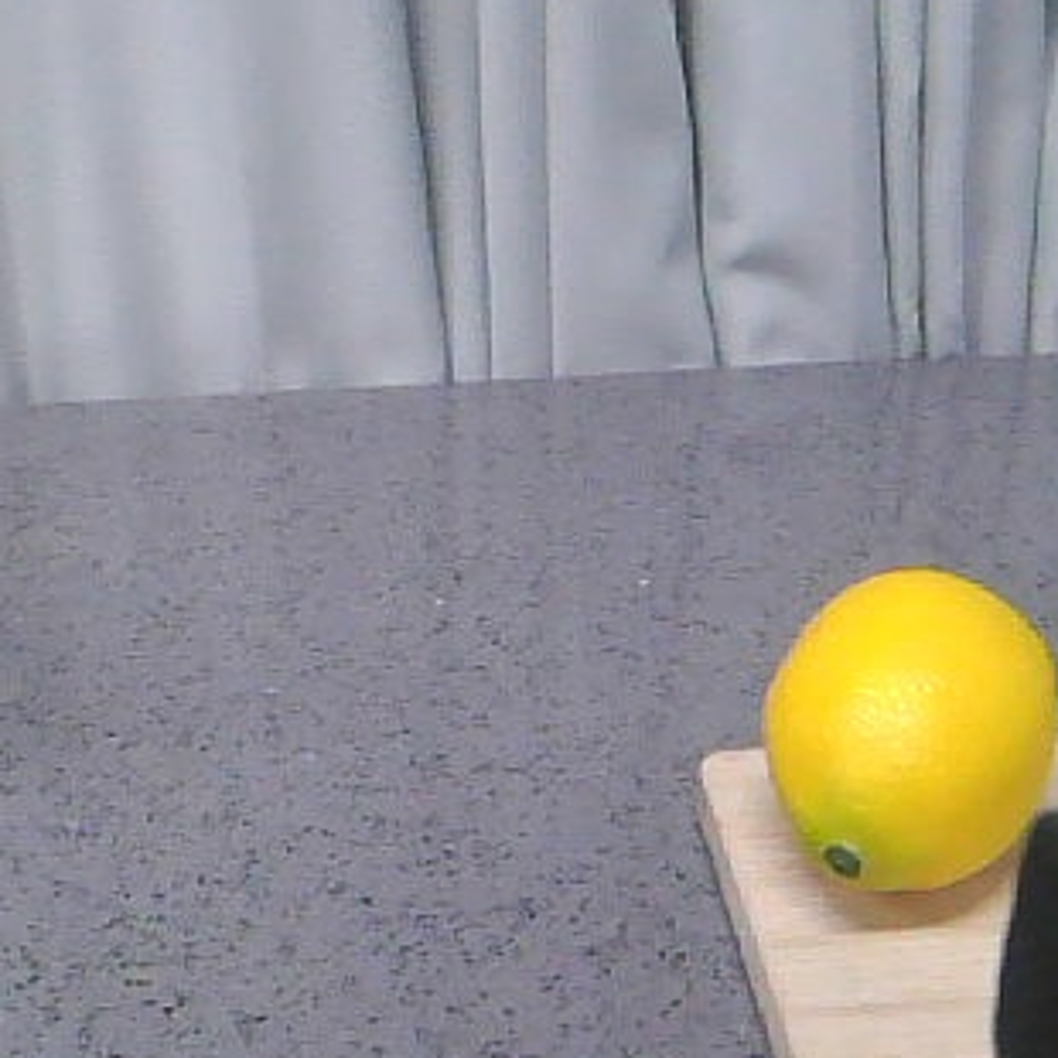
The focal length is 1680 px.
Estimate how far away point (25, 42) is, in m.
0.702
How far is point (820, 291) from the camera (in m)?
0.760
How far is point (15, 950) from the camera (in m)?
0.427
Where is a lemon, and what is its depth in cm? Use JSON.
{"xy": [916, 725], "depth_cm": 38.0}
